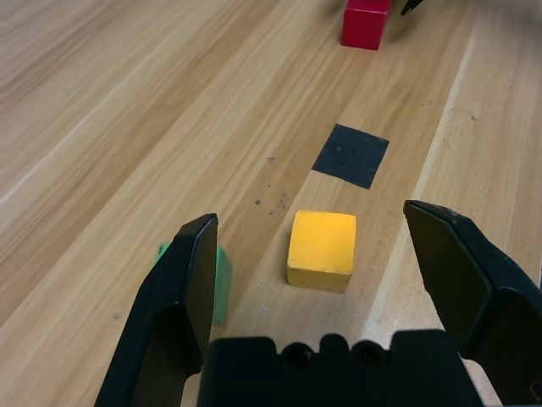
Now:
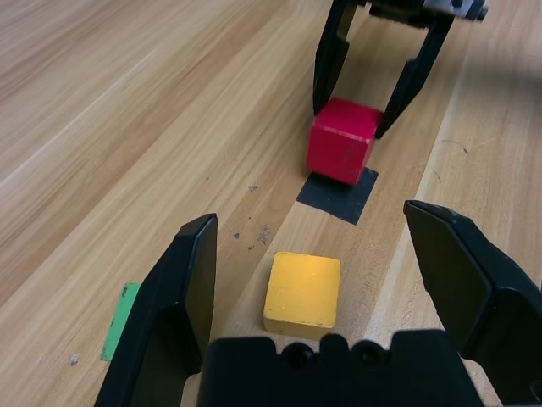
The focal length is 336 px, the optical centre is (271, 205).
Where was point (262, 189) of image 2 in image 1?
[280, 160]
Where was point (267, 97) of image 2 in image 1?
[280, 75]
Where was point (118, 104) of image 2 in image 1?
[140, 87]
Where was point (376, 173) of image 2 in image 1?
[387, 141]
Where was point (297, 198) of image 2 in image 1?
[313, 167]
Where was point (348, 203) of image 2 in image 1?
[361, 169]
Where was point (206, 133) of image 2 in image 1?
[224, 111]
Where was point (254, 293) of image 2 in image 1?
[276, 253]
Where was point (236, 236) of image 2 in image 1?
[257, 202]
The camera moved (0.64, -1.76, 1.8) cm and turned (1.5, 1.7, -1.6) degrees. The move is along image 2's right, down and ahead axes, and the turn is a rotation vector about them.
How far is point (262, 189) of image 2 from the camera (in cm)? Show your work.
Match in image 1: (280, 160)
Lens distortion: small
With the camera's turn undone = (280, 160) rotated by (-1.5, -1.7, 1.6) degrees = (271, 169)
Disparity in y = 169 - 189 = -20 px
Pixels from centre = 169 - 205 = -36 px
Depth = (focal length × move down - pixels from centre × move ahead) / disparity = (336 × (-1.76) - (-36) × 1.8) / (-20) = (-591.36 - (-64.8)) / (-20) = -526.56 / (-20) = 26.3 cm
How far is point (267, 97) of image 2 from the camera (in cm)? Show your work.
Match in image 1: (280, 75)
Lens distortion: small
With the camera's turn undone = (280, 75) rotated by (-1.5, -1.7, 1.6) degrees = (273, 85)
Disparity in y = 85 - 97 = -12 px
Pixels from centre = 85 - 205 = -120 px
Depth = (focal length × move down - pixels from centre × move ahead) / disparity = (336 × (-1.76) - (-120) × 1.8) / (-12) = (-591.36 - (-216)) / (-12) = -375.36 / (-12) = 31.3 cm
